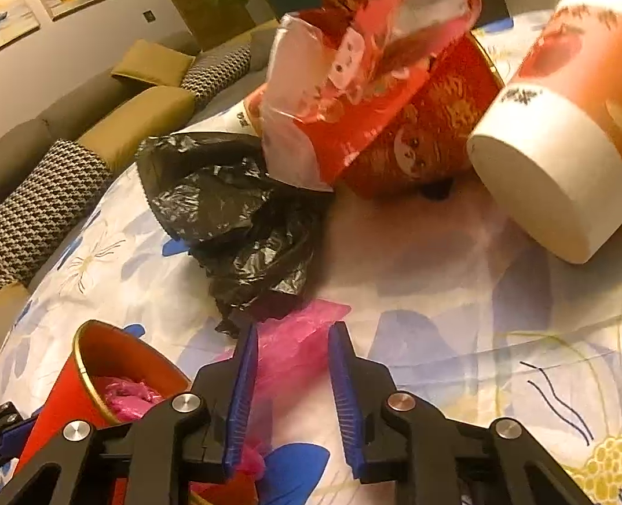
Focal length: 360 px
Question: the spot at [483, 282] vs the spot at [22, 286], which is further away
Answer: spot at [22, 286]

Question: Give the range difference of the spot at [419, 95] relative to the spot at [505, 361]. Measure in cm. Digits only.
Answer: 3.0

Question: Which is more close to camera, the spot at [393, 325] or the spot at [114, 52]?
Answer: spot at [393, 325]

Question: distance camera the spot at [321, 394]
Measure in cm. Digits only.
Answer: 11.7

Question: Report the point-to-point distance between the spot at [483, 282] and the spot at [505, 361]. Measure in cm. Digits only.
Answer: 3.1

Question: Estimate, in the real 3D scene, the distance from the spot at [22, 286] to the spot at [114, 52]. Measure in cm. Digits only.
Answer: 163.7

